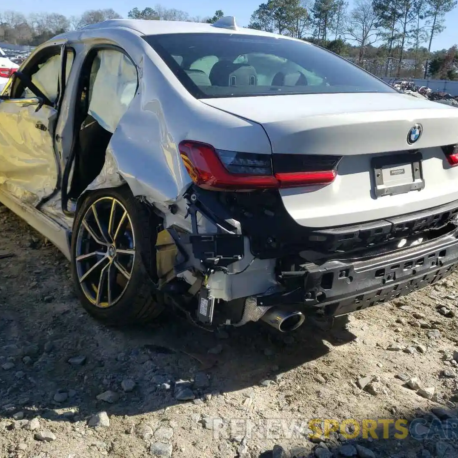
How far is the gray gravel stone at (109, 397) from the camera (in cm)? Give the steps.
Endpoints: (98, 394), (118, 400)
True size ≈ 9.7 cm
Apparent size = sqrt((118 - 98)^2 + (400 - 394)^2) = 21 px
Focal length ≈ 530 px
Distance from the camera = focal length * true size / apparent size = 530 * 9.7 / 21 = 244.8 cm
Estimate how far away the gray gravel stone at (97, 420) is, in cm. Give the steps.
Endpoints: (87, 422), (109, 422)
True size ≈ 9.7 cm
Apparent size = 109 - 87 = 22 px
Distance from the camera = focal length * true size / apparent size = 530 * 9.7 / 22 = 233.7 cm
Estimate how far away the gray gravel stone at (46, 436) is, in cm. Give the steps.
Endpoints: (34, 437), (55, 437)
True size ≈ 9.1 cm
Apparent size = 55 - 34 = 21 px
Distance from the camera = focal length * true size / apparent size = 530 * 9.1 / 21 = 229.7 cm
